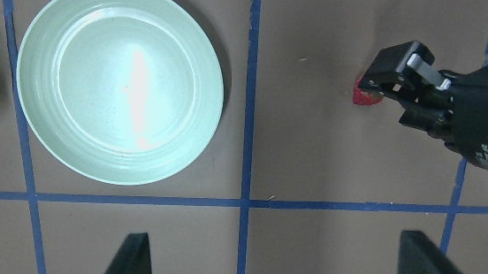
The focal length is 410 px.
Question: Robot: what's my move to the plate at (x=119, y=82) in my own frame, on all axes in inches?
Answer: 5.6 in to the left, 1.6 in up, 10.6 in forward.

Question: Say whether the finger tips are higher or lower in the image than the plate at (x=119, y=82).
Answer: Lower.

